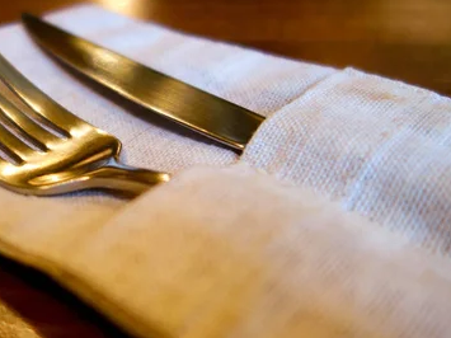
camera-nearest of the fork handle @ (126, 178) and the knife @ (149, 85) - The fork handle
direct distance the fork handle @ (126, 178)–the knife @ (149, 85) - 3.9 centimeters
